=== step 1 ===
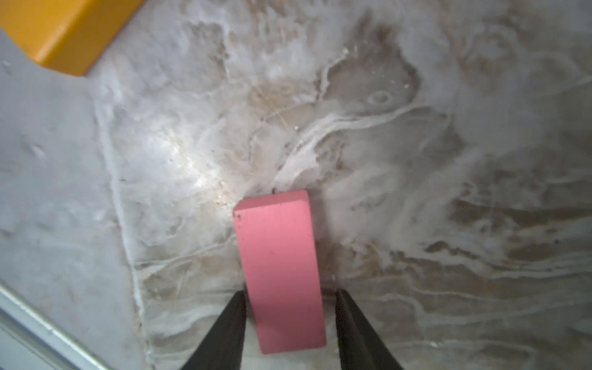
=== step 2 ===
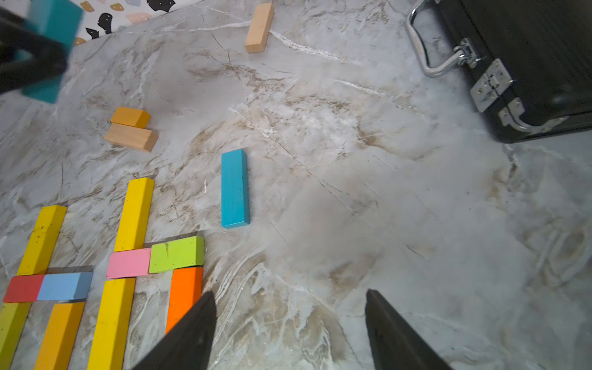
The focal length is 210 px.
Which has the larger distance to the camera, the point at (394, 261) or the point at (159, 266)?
the point at (159, 266)
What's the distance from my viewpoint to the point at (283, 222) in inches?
9.2in
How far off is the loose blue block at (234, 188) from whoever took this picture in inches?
9.7in
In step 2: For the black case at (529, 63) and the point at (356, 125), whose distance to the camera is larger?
the point at (356, 125)
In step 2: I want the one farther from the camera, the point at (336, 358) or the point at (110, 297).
the point at (110, 297)
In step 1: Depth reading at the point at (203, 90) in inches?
3.2in
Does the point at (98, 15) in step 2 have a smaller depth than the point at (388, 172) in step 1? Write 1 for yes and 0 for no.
0
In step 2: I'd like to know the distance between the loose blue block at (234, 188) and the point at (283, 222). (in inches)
2.7in
